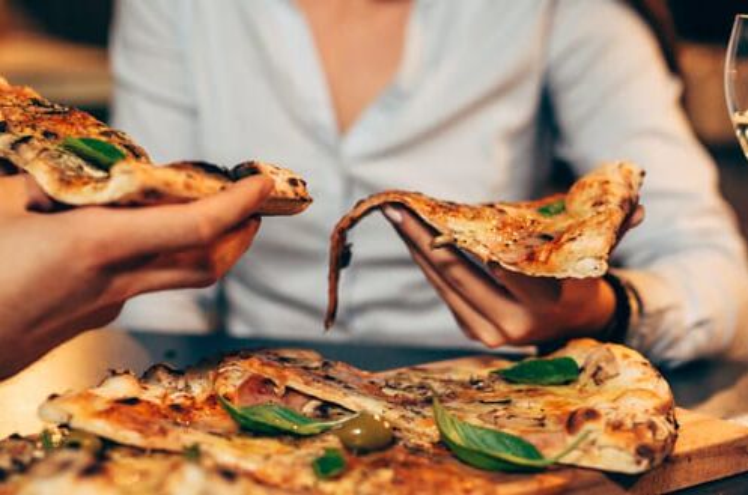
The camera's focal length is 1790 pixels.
[INFO] physical length of the green olive at (364, 432): 1.0 inches.
[INFO] width of the green olive at (364, 432): 0.7 inches.
[INFO] the green olive at (364, 432) camera range: 31.1 inches.
[INFO] distance from the held pizza slice at (515, 226) to the green olive at (364, 432): 6.5 inches.
